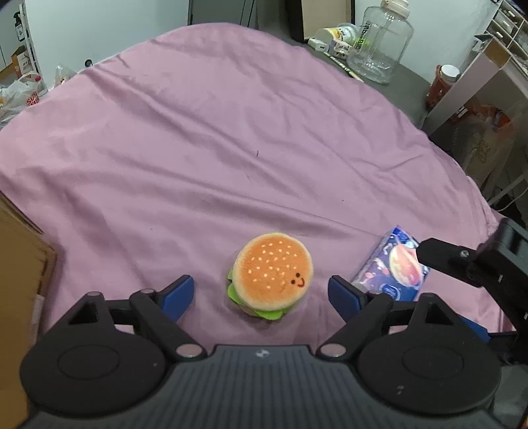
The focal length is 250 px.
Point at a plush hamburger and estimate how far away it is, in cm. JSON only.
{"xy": [271, 271], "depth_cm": 13.7}
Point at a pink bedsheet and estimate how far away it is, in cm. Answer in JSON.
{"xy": [231, 148], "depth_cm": 21.2}
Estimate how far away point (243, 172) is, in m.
0.202
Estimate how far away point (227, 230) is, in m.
0.172
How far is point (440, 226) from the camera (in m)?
0.213
